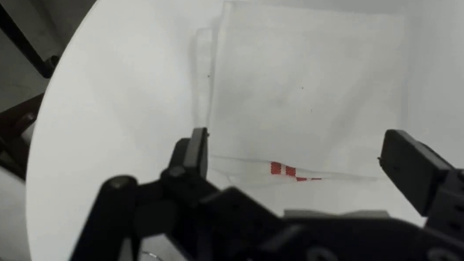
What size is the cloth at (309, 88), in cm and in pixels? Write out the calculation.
Physical size: about 17.3 cm
Opposite edges: (213, 80), (403, 97)
Size in pixels = sqrt((403 - 213)^2 + (97 - 80)^2) = 191 px
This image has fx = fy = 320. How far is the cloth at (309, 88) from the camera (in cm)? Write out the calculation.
Distance = focal length * physical size / size in pixels = 320 * 17.3 / 191 = 29.0 cm
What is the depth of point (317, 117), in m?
0.298
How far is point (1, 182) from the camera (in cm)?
60.8
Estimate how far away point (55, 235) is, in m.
0.395
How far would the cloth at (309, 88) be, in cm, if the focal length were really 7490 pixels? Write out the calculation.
Distance = focal length * physical size / size in pixels = 7490 * 17.3 / 191 = 678.4 cm
